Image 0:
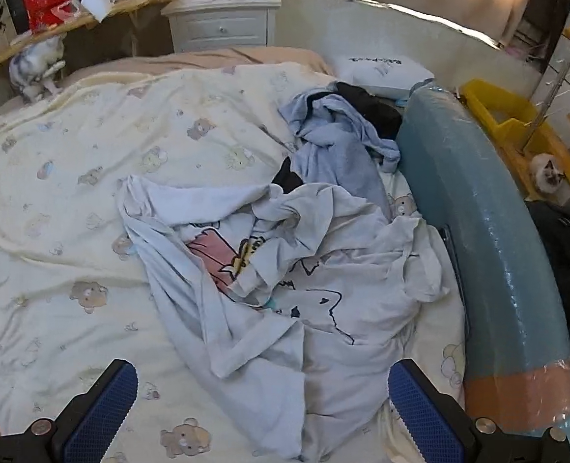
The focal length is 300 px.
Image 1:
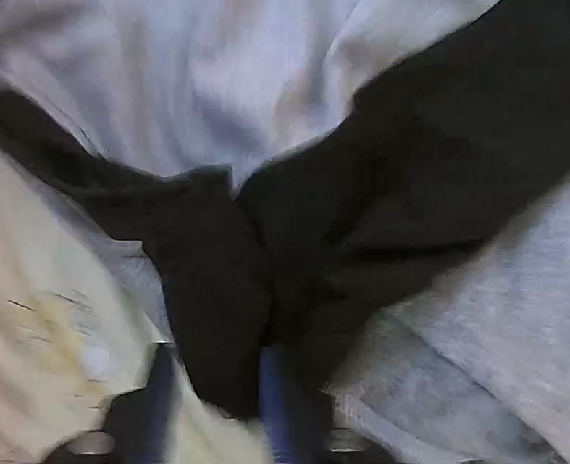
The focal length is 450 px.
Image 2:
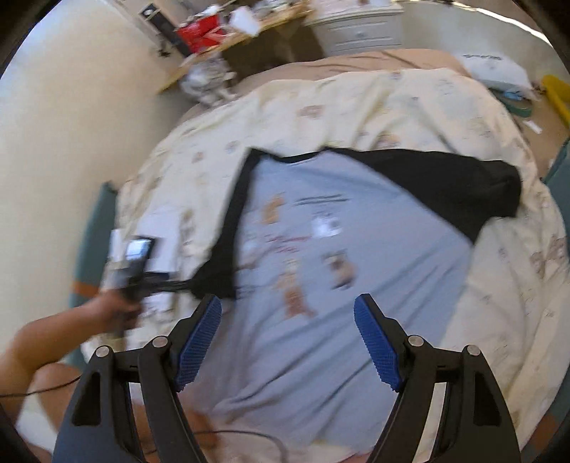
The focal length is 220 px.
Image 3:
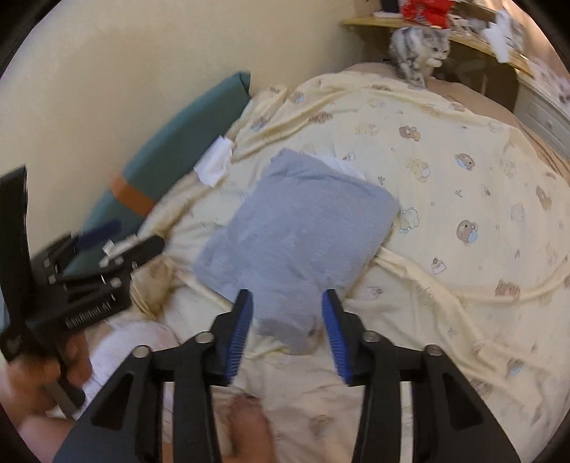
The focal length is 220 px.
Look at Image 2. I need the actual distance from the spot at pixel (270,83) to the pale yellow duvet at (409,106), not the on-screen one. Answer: Estimated: 455 mm.
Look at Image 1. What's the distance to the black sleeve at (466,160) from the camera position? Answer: Depth: 117 mm.
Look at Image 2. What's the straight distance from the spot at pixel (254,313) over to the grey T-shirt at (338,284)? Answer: It's about 180 mm.
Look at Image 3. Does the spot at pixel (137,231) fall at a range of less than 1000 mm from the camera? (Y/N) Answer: Y.
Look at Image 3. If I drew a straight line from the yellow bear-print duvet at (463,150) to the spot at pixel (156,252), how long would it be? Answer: Roughly 537 mm in a straight line.
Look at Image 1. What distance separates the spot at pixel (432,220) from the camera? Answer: Close to 117 mm.
